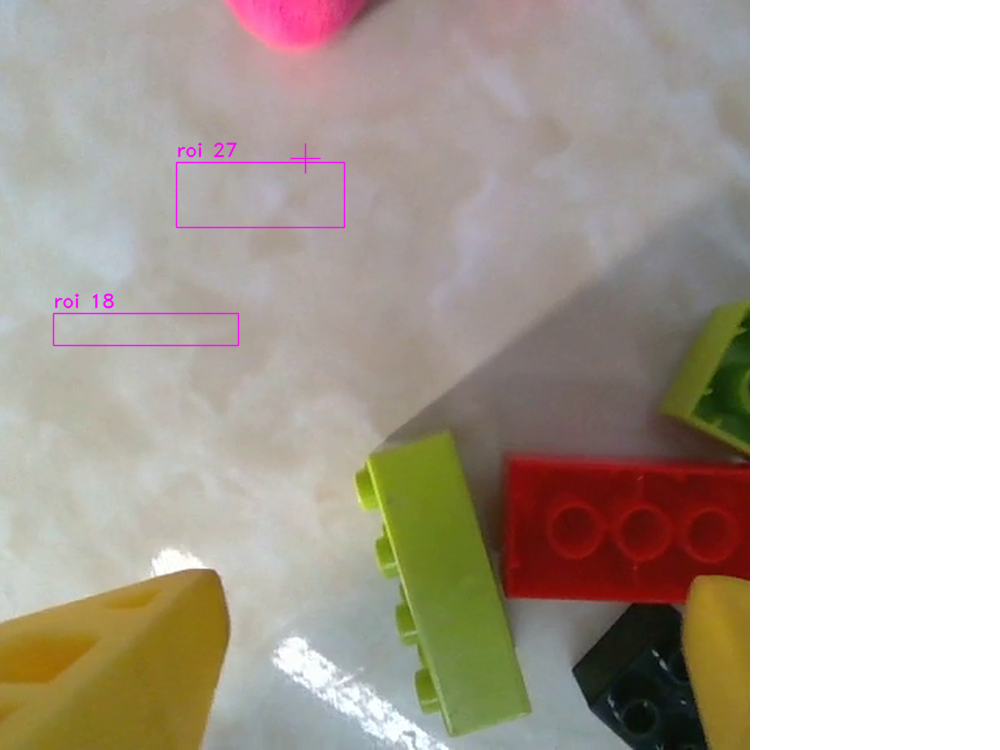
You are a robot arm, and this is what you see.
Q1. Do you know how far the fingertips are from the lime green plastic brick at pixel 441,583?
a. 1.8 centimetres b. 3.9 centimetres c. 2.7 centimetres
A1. b

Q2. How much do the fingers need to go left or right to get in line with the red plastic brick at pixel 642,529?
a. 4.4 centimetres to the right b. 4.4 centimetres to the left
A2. a

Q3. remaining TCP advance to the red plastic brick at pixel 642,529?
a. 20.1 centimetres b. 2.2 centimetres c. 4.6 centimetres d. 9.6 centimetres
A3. c

